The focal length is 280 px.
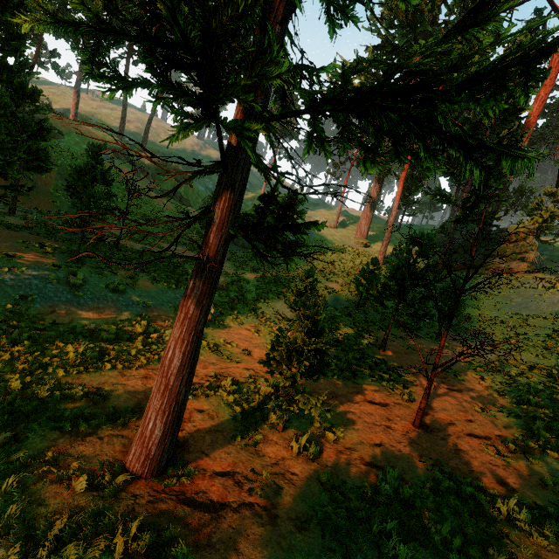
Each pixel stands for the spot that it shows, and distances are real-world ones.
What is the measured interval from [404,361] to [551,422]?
5.17 metres

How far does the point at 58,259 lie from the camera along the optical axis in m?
12.9

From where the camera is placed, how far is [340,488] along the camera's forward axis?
561 centimetres

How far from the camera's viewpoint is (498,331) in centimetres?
1895

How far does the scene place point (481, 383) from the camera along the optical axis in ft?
39.9

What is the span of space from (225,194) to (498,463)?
976cm

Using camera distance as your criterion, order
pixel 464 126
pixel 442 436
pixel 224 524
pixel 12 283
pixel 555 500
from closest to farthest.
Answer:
pixel 224 524
pixel 555 500
pixel 442 436
pixel 12 283
pixel 464 126

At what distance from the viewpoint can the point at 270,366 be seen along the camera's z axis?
697 centimetres

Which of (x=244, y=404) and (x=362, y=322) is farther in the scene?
(x=362, y=322)

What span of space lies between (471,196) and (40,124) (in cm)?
3541

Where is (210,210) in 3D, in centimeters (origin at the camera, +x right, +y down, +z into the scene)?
(-117, -116, 472)

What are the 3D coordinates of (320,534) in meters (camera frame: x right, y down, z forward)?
(0.68, 4.16, 4.56)

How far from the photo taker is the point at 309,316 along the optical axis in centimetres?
666

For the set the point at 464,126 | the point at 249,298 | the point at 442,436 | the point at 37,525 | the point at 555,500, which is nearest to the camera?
the point at 37,525

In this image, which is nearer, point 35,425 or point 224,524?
point 224,524

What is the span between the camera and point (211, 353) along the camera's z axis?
1074cm

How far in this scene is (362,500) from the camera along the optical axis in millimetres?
5488

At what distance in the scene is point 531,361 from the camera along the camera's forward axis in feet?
46.3

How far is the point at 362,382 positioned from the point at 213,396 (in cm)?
570

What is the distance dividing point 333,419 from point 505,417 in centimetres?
668

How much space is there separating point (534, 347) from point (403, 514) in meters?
15.2

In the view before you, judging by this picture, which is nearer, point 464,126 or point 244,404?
point 244,404

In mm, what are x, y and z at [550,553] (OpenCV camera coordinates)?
(4700, 4745, 4844)
